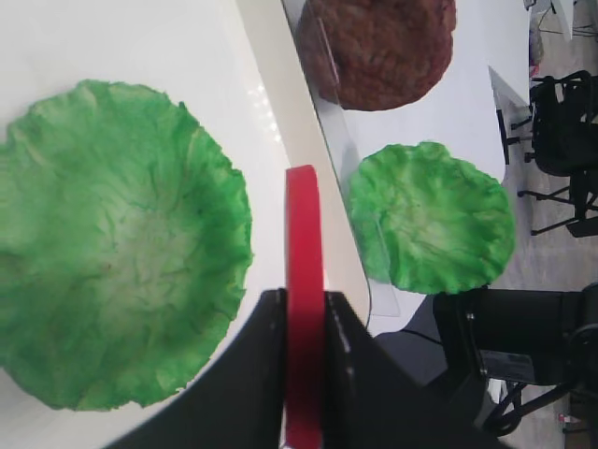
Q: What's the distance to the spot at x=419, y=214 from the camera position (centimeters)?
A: 31.9 cm
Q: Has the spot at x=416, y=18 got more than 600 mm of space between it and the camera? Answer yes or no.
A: no
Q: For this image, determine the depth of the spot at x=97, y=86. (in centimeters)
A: 16.7 cm
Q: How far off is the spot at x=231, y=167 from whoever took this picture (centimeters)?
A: 21.2 cm
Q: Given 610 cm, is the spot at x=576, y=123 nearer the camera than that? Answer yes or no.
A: yes
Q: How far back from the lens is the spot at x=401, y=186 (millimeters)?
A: 316 mm
